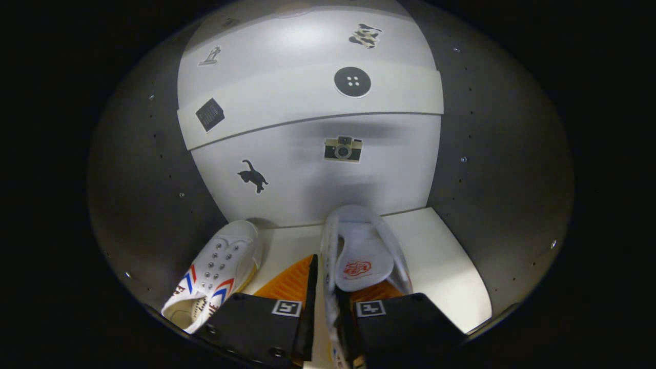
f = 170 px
Work out how far the shelf near (440, 261) is from the camera's viewpoint. (Unit: millimetres) Answer: Roughly 146 millimetres.
Depth of the point at (335, 166) from the viewer (millimetres)? Answer: Roughly 194 millimetres.
Not the pixel distance, the real one: how far is the point at (426, 88) from the shoe cabinet near (461, 154) (millimetres)? Answer: Roughly 98 millimetres.
